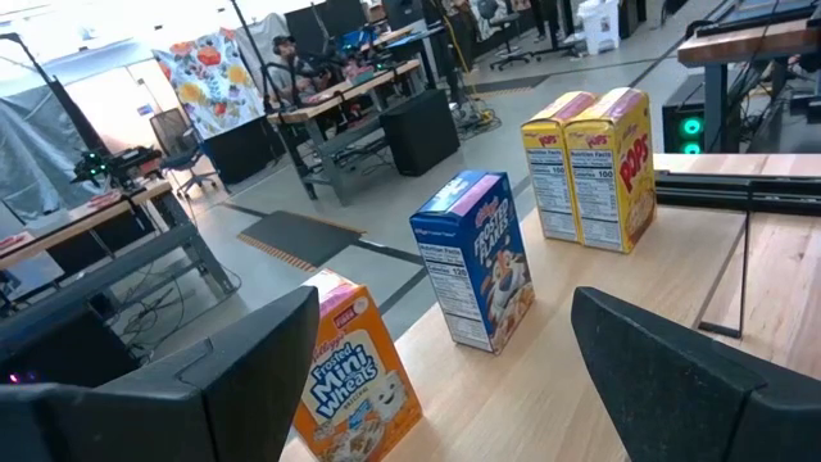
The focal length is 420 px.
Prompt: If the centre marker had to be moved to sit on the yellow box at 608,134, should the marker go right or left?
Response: right

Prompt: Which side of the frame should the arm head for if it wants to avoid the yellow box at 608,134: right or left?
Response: left

